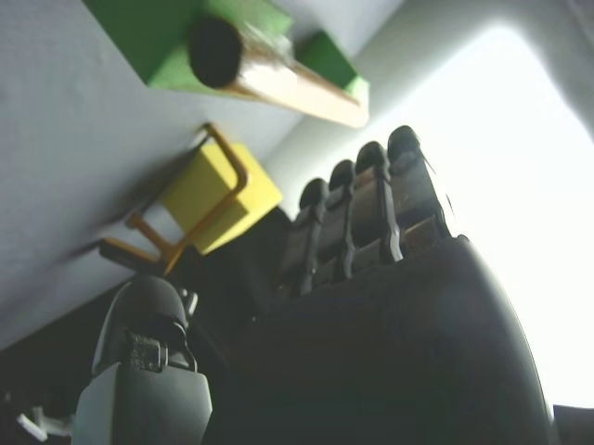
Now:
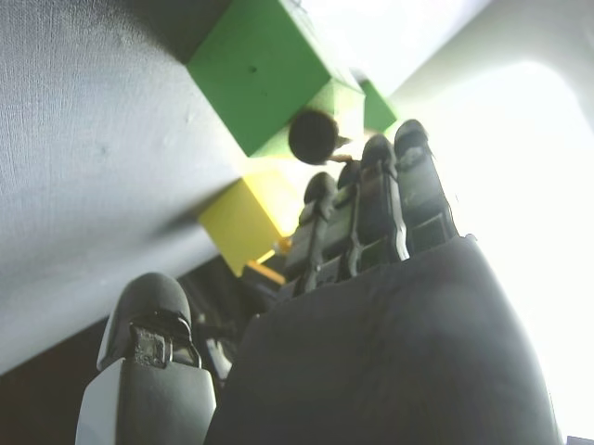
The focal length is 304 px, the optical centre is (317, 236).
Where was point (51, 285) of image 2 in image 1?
out of view
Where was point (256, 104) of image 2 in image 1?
[148, 16]
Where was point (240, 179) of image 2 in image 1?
[198, 150]
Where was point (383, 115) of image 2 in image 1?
[342, 68]
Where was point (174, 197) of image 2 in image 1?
[114, 164]
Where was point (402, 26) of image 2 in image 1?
out of view
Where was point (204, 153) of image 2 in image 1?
[137, 109]
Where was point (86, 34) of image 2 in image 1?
out of view
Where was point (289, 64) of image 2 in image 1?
out of view
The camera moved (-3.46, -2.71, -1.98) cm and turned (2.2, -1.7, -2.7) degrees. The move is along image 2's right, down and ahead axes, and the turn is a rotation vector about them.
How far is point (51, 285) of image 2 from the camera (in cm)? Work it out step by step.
In image 1: out of view, so can't triangulate
Depth by eye: about 33.7 cm
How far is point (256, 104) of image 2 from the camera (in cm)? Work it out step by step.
In image 1: (148, 16)
Lens distortion: small
With the camera's turn undone = (148, 16) rotated by (-2.2, 1.7, 2.7) degrees = (174, 29)
Disparity in x = 174 - 256 = -82 px
Pixels from centre = 174 - 317 = -143 px
Depth = (focal length * move right - pixels from centre * move ahead) / disparity = (304 * (-3.46) - (-143) * (-1.98)) / (-82) = (-1051.84 - 283.14) / (-82) = -1334.98 / (-82) = 16.3 cm
